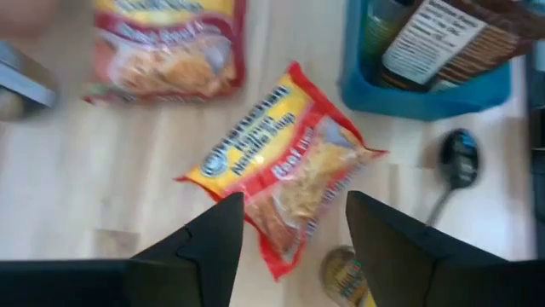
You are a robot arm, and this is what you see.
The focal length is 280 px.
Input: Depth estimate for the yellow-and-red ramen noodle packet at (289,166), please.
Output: Roughly 8.5 in from the viewpoint.
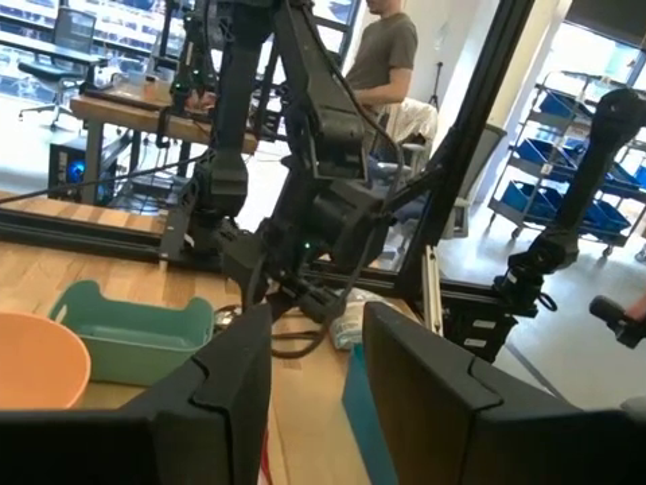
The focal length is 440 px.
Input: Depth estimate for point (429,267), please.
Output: Roughly 29.1 in from the viewpoint.
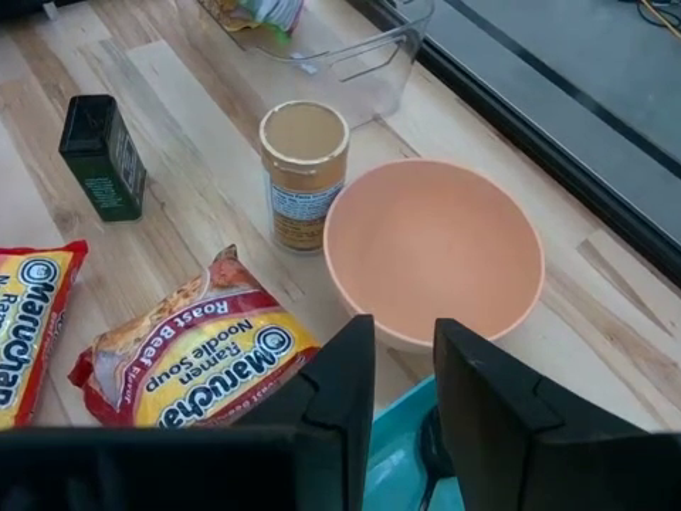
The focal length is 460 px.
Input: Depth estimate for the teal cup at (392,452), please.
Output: Roughly 11.6 in from the viewpoint.
